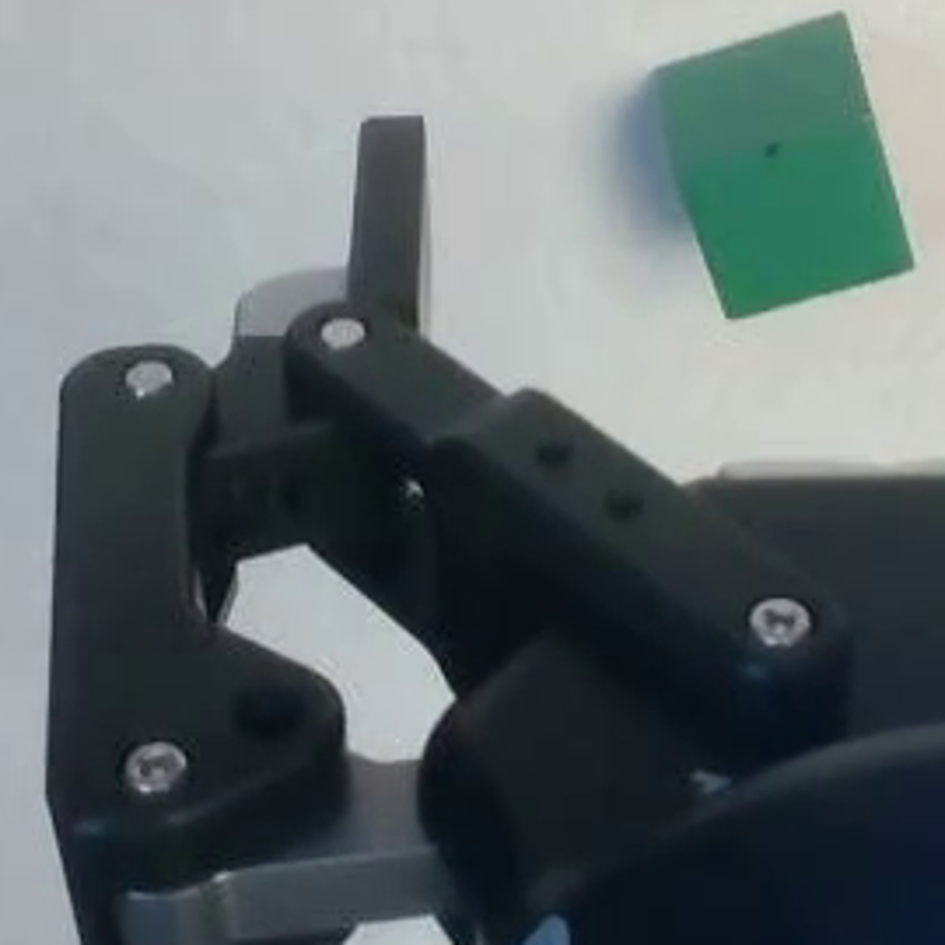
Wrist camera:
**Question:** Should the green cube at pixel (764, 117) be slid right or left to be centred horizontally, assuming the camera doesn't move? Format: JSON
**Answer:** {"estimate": "left"}

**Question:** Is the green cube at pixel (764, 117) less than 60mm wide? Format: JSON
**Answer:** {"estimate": true}

